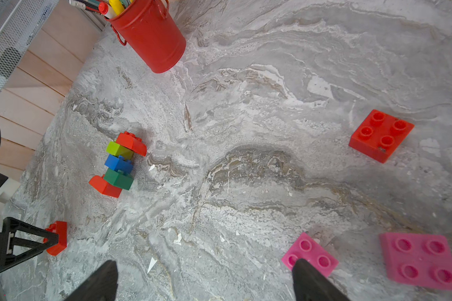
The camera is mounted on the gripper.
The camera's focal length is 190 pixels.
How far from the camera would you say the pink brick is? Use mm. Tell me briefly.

Close to 137 millimeters.

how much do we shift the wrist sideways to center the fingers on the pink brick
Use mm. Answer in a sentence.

I'd say 150 millimeters to the right.

